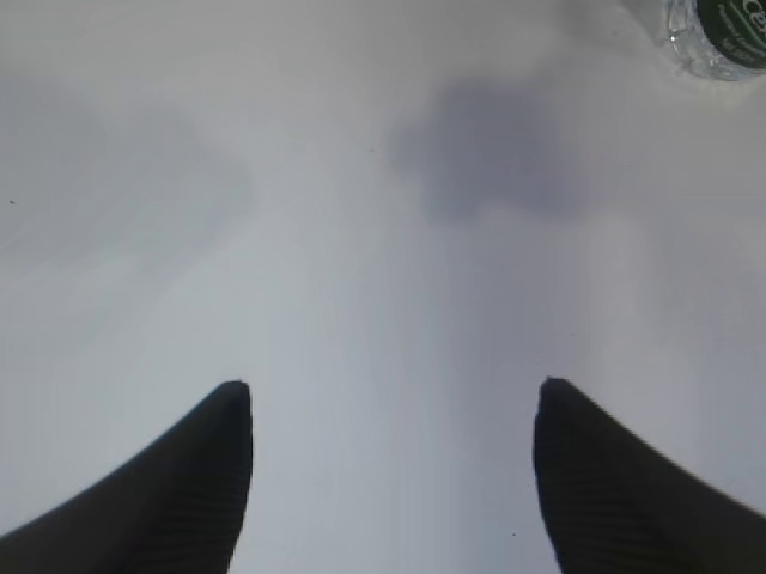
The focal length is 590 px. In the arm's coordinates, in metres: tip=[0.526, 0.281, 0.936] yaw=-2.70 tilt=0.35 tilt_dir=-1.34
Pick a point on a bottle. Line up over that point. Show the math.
Bottle: at (716, 36)
Going straight down, the gripper lands at: (364, 325)
Gap right in the image ≈ 0.148 m
Gap up in the image ≈ 0.127 m
Image right, in the arm's axes = (cos(yaw), sin(yaw)) = (cos(-2.70), sin(-2.70)) = (-0.904, -0.427)
Image up, in the arm's axes = (-sin(yaw), cos(yaw)) = (0.427, -0.904)
Move = gap right · image right + gap up · image up = 0.148 · (-0.904, -0.427) + 0.127 · (0.427, -0.904) = (-0.080, -0.178) m
New position = tip + move = (0.526, 0.281) + (-0.080, -0.178) = (0.446, 0.103) m
Distance to move = √((-0.080)² + (-0.178)²) = 0.195 m
Lined up before moving (within 0.02 m)? 0.195 ≥ 0.02, so no
